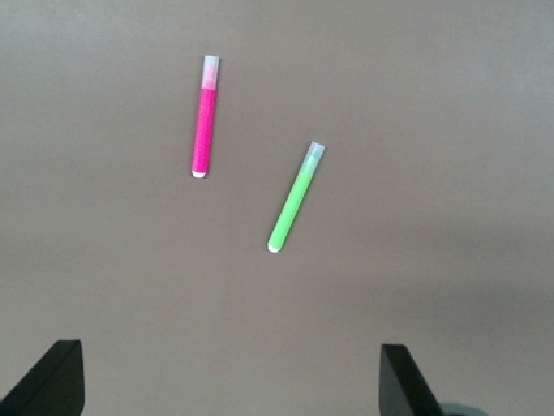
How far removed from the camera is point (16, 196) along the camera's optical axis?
566mm

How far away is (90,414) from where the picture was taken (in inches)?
24.73

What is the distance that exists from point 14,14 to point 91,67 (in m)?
0.098

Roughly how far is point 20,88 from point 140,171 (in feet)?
0.520

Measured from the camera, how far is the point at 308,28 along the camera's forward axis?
1.721 feet

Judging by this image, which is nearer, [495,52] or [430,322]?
[495,52]

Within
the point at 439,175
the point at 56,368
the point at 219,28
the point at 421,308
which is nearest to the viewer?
the point at 56,368

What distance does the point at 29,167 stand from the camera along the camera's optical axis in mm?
558

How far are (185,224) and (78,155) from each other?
0.464 feet

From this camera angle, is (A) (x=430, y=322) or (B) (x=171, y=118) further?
(A) (x=430, y=322)

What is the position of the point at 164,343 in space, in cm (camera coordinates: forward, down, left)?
(60.7, 16.0, 13.3)

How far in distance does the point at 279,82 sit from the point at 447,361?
0.382 meters

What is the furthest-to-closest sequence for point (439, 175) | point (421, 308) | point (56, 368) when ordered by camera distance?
point (421, 308), point (439, 175), point (56, 368)

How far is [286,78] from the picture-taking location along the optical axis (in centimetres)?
53.7

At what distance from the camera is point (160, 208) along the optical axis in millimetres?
569

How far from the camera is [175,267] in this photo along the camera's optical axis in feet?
1.920

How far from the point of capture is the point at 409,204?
1.864 ft

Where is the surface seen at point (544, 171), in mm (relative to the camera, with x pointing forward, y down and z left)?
(560, -41, -297)

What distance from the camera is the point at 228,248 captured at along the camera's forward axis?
580 mm

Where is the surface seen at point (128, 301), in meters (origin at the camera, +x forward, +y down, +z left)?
(0.595, 0.109, 0.174)

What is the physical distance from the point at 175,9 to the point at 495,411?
0.598m

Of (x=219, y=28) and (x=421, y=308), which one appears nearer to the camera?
(x=219, y=28)

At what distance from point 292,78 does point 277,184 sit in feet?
0.384
